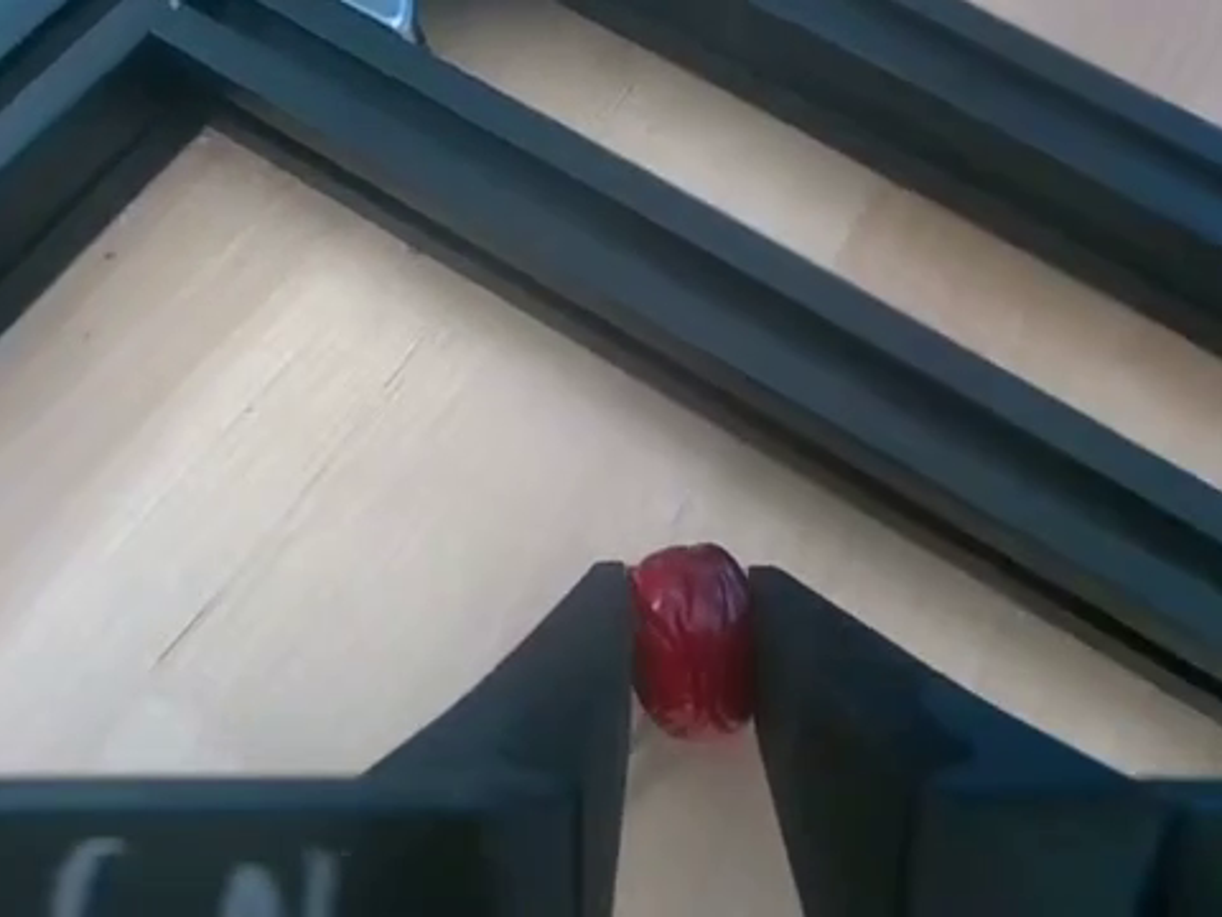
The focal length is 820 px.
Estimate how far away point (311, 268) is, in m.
0.146
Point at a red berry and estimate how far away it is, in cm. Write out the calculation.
Position in the image: (691, 640)
Endpoints: (686, 547), (698, 735)
Size in the image = sqrt((698 - 686)^2 + (735 - 547)^2) = 188 px
Physical size ≈ 2.3 cm
Distance = focal length * physical size / size in the image = 820 * 2.3 / 188 = 10.0 cm
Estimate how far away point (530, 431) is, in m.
0.137
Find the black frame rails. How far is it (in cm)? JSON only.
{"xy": [831, 332], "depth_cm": 11.7}
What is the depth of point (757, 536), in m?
0.130
